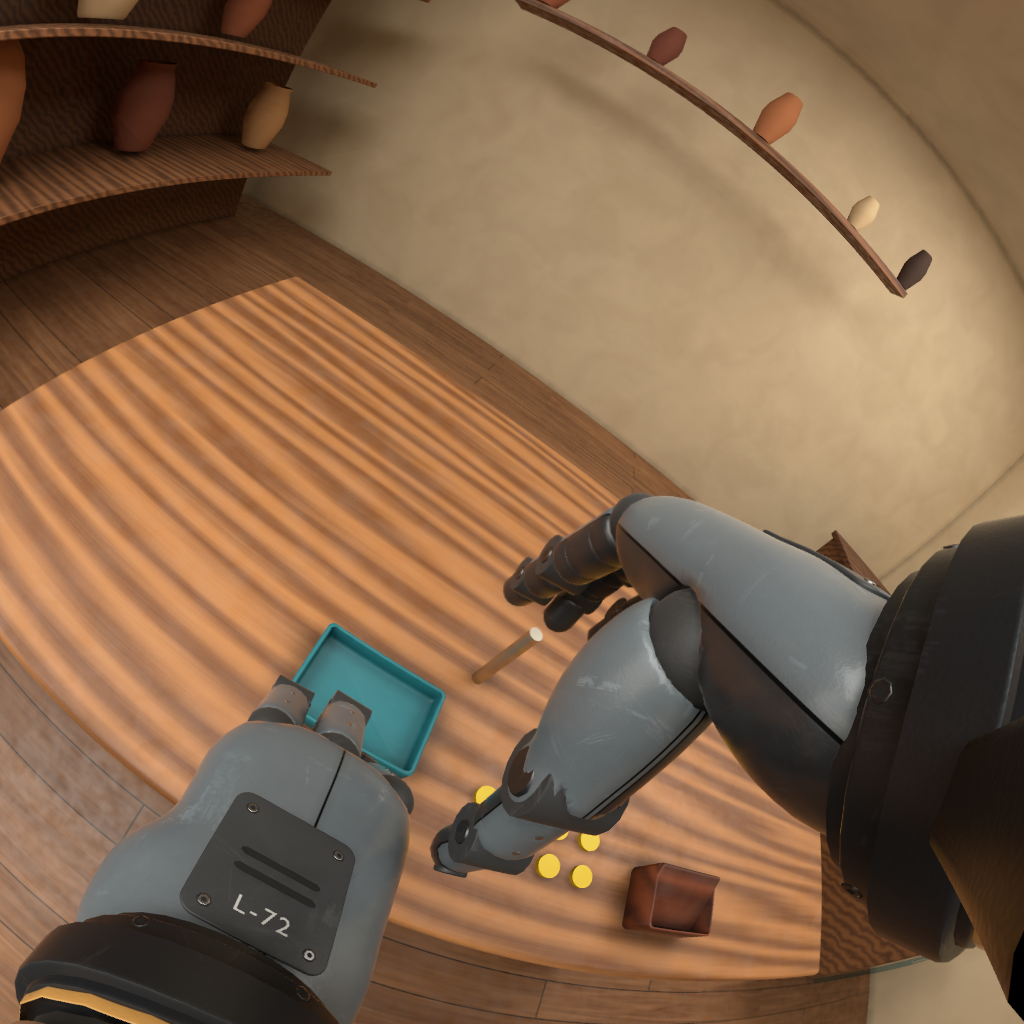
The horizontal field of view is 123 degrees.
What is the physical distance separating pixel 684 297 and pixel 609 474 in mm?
1218

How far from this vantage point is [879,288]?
2129 millimetres

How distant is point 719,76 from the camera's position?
5.624 ft

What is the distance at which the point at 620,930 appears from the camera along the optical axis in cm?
41.0

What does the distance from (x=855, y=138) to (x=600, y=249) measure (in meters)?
1.849

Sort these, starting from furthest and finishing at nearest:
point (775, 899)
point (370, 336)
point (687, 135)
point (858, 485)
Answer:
point (858, 485) > point (687, 135) > point (370, 336) > point (775, 899)

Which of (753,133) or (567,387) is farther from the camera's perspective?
(567,387)

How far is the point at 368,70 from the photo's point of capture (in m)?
2.085

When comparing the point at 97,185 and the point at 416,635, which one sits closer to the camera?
the point at 416,635

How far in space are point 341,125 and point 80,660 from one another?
139.88 inches

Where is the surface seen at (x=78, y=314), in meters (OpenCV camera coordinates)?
(-1.880, -0.857, 1.319)

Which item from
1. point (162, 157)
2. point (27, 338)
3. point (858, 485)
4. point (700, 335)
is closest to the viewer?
point (27, 338)

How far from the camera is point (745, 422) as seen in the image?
9.632 feet

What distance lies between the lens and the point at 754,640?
6.2 cm

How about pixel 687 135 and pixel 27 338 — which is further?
pixel 687 135

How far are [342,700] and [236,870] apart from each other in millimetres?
113

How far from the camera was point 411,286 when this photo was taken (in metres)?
2.990

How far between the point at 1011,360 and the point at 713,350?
2467 mm

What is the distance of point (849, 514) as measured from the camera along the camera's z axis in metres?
3.055

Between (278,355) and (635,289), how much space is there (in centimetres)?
251.1

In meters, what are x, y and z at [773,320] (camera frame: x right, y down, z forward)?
(1.637, -1.199, 2.499)

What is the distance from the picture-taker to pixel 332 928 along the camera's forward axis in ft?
0.233

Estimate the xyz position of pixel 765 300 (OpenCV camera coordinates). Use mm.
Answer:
(1565, -1306, 2445)
